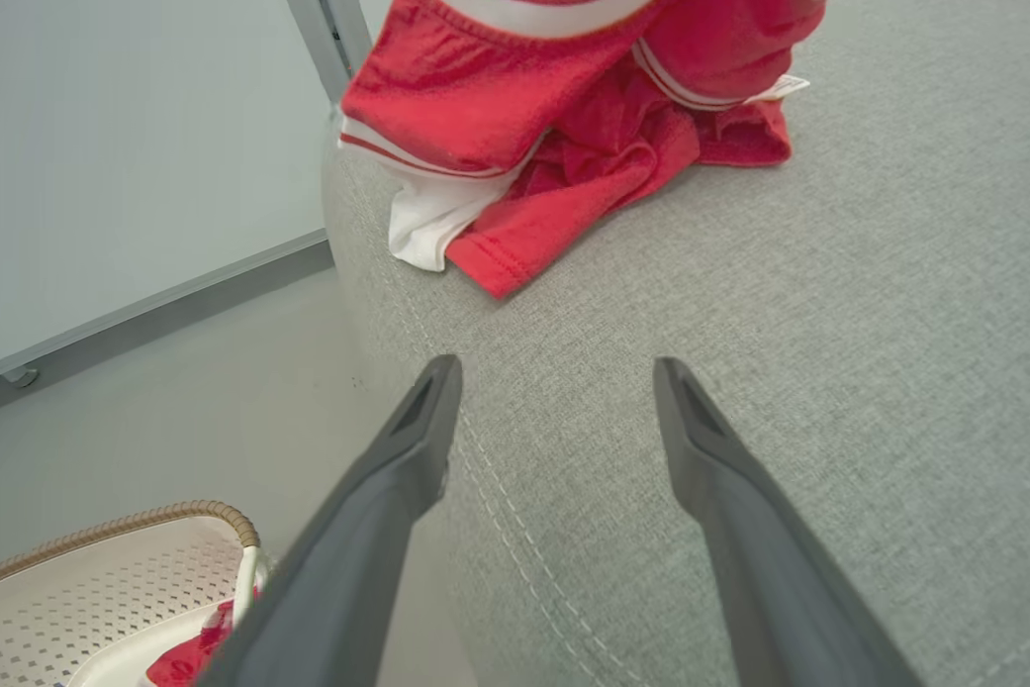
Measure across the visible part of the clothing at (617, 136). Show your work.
True span ≈ 18.3 cm
Edges: (340, 136), (786, 136)
Span in the image = 786 − 340 = 446 px
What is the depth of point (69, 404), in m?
0.669
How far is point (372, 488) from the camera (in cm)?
7.5
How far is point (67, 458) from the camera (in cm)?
60.4
